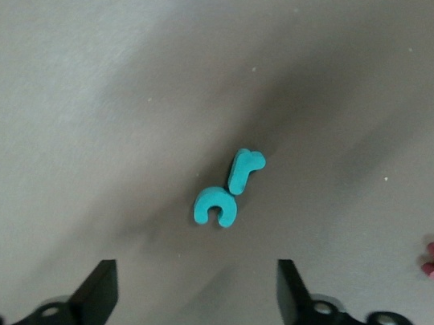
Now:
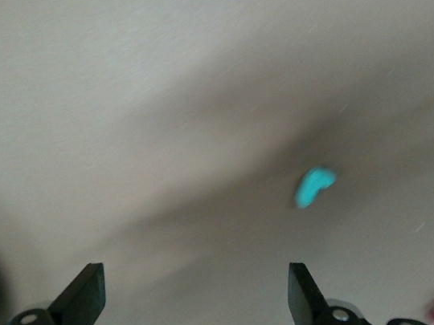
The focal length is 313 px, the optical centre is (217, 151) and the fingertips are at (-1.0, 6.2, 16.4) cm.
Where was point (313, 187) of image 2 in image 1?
[243, 170]
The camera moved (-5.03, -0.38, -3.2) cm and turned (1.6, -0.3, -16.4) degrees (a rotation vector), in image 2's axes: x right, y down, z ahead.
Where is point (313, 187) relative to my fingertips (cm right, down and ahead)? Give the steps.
Match in image 1: (243, 170)
Lens distortion: small
With the camera's turn undone = (243, 170) rotated by (-1.6, 0.3, 16.4) degrees = (237, 186)
Parallax in x = 237 - 313 = -76 px
Pixels from centre = 237 - 217 = 20 px
Depth = (focal length * move right - pixels from centre * move ahead) / parallax = (313 * (-5.03) - 20 * (-3.2)) / (-76) = (-1574.39 - (-64)) / (-76) = -1510.39 / (-76) = 19.9 cm
Right of the camera = (x - centre x) * depth / focal length = (313 - 217) * 19.9 / 313 = 6.1 cm
Down from the camera = (y - centre y) * depth / focal length = (187 - 151) * 19.9 / 313 = 2.3 cm
Offset = (right, down, depth) - fingertips = (6.1, 2.3, 19.9) - (-1.0, 6.2, 16.4) = (7.1, -3.9, 3.5) cm
Between the fingers? no
